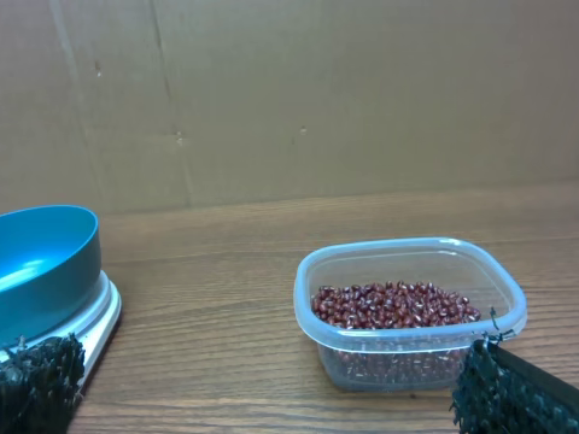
Input: For a 19cm opening, is the bowl at <397, 359> narrow enough? (Y/N)
Output: Y.
